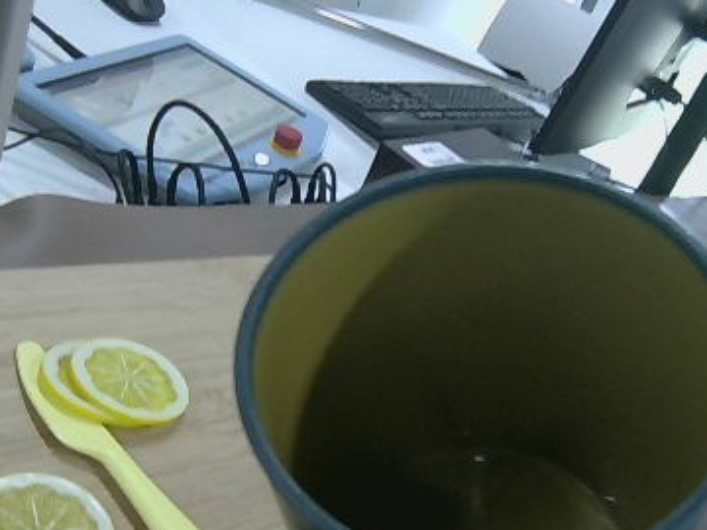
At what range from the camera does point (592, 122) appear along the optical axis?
1.028 meters

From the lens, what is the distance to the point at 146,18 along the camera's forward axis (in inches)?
46.12

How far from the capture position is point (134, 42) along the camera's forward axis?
110.9 centimetres

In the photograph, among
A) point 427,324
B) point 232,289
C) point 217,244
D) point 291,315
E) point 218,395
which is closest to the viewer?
point 291,315

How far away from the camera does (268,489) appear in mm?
435

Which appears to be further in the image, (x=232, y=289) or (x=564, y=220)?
(x=232, y=289)

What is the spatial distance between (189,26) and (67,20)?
17.5cm

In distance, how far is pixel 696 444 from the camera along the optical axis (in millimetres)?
141

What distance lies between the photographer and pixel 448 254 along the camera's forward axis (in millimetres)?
163

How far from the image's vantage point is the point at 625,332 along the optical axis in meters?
0.156

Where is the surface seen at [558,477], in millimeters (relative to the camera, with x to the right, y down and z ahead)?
(43, 45, 187)

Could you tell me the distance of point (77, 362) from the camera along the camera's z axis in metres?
0.440

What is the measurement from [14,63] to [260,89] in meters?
0.599

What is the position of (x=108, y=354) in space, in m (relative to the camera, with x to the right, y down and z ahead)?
(-0.118, 0.044, 0.457)

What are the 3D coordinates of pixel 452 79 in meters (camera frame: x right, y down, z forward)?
(0.159, -0.295, 1.472)

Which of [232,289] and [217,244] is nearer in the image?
[232,289]

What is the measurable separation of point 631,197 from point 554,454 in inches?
2.63

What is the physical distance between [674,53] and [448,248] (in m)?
1.054

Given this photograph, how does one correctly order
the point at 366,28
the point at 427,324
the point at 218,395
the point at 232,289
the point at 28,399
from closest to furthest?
the point at 427,324 < the point at 28,399 < the point at 218,395 < the point at 232,289 < the point at 366,28

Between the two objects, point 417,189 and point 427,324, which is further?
point 427,324

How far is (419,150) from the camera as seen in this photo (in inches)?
40.07

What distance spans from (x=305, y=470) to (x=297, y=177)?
72.9 centimetres

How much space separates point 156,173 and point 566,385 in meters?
0.634
